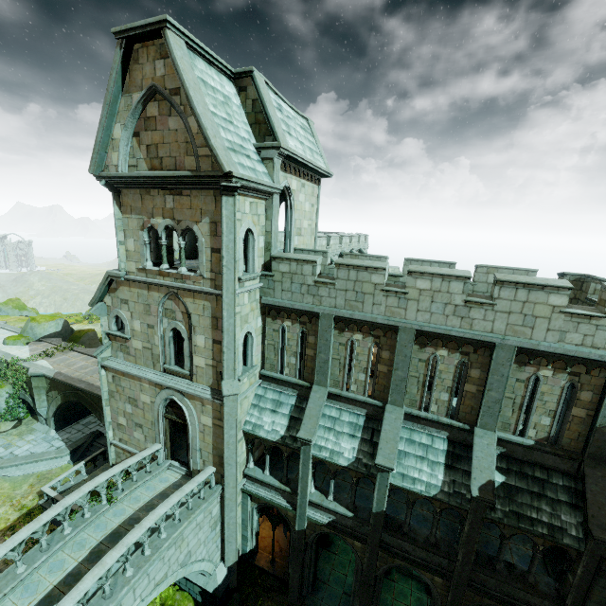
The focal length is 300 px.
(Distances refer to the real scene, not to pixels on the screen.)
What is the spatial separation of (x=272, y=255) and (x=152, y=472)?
11353 mm

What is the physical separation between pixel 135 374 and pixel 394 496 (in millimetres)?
13716

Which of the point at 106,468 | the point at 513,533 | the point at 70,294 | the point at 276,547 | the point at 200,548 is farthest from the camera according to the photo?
the point at 70,294

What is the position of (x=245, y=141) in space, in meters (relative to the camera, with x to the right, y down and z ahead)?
(-2.28, -6.42, 12.05)

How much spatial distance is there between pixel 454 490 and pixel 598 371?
6.19 m

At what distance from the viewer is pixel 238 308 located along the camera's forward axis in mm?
12266

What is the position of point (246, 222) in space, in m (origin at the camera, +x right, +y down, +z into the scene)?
(-2.21, -3.14, 11.89)

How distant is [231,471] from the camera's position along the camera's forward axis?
43.2ft

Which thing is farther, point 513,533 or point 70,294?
point 70,294

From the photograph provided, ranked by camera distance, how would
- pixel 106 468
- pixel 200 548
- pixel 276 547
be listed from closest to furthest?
pixel 200 548 < pixel 276 547 < pixel 106 468

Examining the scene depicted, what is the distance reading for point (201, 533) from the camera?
12.7 m

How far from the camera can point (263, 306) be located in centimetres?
1395

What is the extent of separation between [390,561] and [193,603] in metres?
9.52

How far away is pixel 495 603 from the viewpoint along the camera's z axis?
11.2 metres

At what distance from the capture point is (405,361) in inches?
460

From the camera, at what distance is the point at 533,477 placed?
34.6 ft

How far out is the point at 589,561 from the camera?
9.40m

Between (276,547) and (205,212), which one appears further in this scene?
(276,547)

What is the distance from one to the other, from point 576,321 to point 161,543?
1557 centimetres

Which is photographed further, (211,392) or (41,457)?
(41,457)

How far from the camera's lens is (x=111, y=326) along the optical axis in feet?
47.9

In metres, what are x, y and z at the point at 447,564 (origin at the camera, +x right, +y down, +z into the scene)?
(5.51, 10.00, 11.57)

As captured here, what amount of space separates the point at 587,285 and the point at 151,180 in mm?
16873
